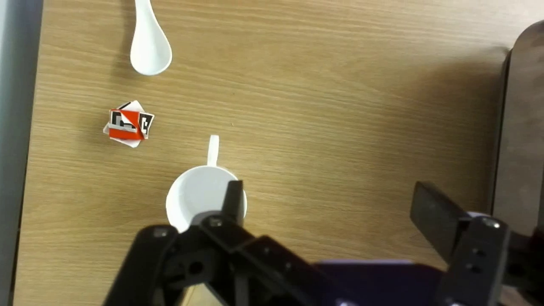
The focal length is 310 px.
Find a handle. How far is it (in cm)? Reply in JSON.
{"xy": [214, 138], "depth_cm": 35.3}
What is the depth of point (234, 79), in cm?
35.4
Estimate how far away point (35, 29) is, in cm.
36.9
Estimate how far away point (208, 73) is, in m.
0.352
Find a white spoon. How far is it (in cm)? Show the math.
Position in the image: (150, 48)
Edge pixels: (133, 37), (166, 37)
Size in the image = 166 - 133 = 33 px
Real size ~ 3.4 cm
Distance from the camera = focal length * real size / size in the image = 310 * 3.4 / 33 = 31.9 cm
